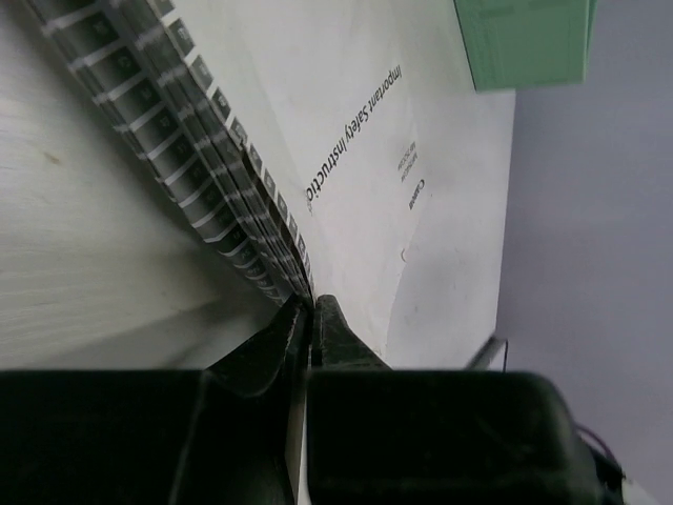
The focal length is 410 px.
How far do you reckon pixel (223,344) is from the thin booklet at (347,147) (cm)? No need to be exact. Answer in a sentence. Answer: It comes to 11 centimeters.
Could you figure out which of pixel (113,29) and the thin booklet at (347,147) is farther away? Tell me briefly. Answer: Farther: the thin booklet at (347,147)
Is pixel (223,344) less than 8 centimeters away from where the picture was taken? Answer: no
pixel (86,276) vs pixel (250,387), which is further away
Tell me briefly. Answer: pixel (86,276)
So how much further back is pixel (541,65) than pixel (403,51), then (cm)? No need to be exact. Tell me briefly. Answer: 10 centimeters, approximately.
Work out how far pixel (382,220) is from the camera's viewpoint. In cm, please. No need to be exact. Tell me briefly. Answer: About 25 centimeters from the camera.
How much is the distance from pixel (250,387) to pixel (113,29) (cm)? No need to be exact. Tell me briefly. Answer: 8 centimeters
